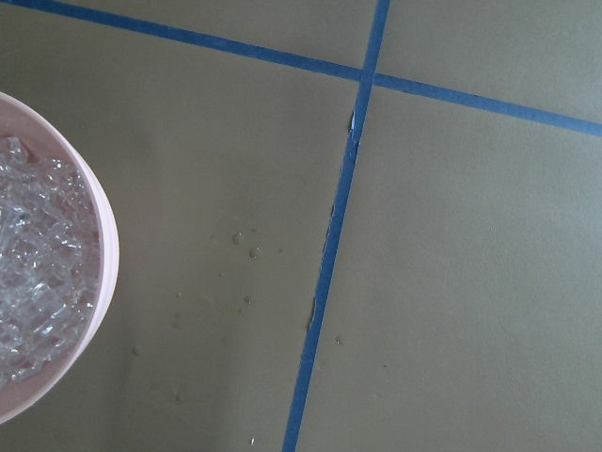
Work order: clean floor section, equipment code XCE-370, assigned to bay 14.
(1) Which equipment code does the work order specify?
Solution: XCE-370
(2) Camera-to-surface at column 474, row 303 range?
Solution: approx. 34.5 cm
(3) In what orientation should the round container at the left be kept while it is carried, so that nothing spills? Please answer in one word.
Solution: Upright
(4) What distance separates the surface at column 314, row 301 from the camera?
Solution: approx. 34.0 cm
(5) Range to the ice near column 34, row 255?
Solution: approx. 28.9 cm
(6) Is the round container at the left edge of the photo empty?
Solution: No, it holds many clear, shiny pieces.
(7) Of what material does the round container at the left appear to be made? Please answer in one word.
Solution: Plastic
